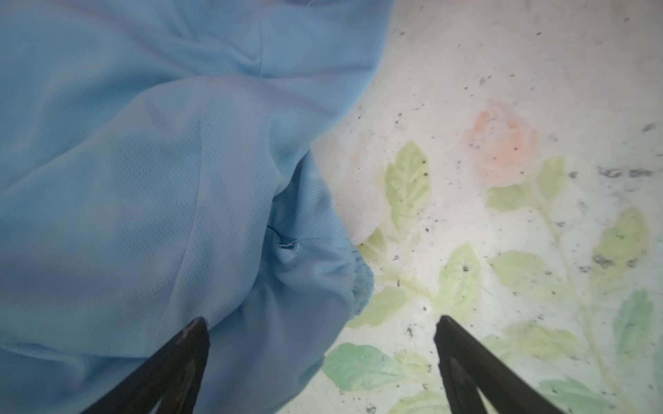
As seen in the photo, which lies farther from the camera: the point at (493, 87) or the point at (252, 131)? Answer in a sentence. That's the point at (493, 87).
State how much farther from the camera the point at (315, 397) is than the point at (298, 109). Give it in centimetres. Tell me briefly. Looks like 3.9cm.
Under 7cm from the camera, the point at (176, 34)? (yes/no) no
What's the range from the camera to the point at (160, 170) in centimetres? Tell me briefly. Approximately 10.7cm.
